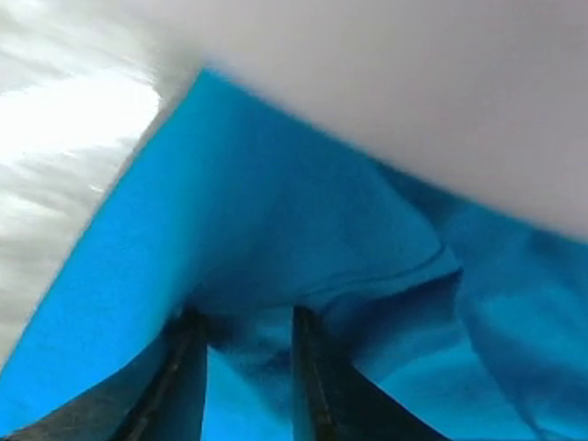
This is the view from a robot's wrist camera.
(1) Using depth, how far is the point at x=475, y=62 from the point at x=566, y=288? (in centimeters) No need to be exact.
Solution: Approx. 5 cm
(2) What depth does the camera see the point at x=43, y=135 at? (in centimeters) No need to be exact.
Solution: Approx. 12 cm
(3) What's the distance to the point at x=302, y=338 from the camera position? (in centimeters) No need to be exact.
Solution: Approx. 13 cm
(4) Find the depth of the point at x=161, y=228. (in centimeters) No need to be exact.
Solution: Approx. 13 cm
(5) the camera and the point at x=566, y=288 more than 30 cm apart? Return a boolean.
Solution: False
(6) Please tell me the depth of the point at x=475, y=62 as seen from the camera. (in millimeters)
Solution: Approx. 117 mm
